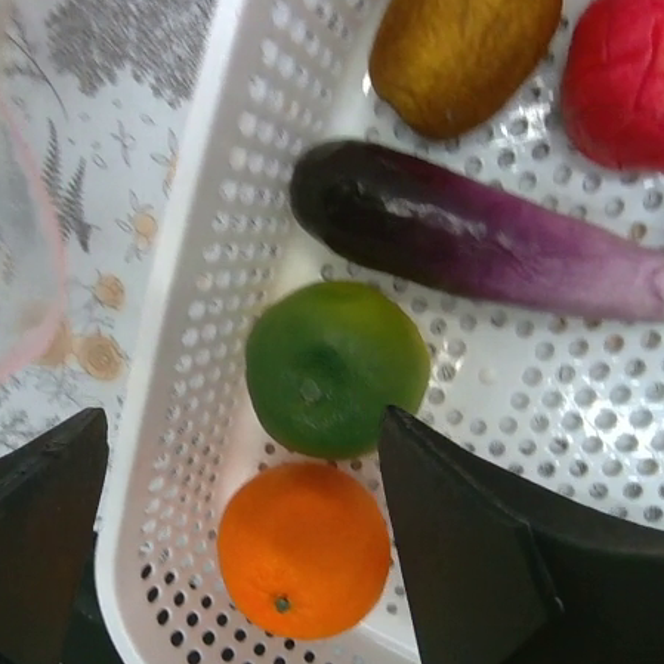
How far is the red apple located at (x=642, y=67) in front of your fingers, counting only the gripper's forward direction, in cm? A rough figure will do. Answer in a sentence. To be level with the red apple located at (x=642, y=67), the gripper must still advance 8 centimeters.
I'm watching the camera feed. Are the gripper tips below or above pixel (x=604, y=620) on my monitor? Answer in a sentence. In the photo, the gripper tips are above pixel (x=604, y=620).
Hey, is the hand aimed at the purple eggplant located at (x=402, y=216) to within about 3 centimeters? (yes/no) No.
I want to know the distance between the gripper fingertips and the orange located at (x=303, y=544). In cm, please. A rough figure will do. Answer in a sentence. The gap from the gripper tips to the orange located at (x=303, y=544) is around 10 centimeters.
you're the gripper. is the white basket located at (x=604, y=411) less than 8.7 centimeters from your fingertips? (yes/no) No.
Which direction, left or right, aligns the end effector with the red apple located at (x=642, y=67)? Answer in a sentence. In the photo, the red apple located at (x=642, y=67) is found to the right of the gripper.
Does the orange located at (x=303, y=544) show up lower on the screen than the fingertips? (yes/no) Yes.
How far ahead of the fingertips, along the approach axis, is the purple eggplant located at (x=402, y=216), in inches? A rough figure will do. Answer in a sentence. Ignoring sideways offset, the purple eggplant located at (x=402, y=216) is ahead of the fingertips along the gripper's axis by 3 inches.
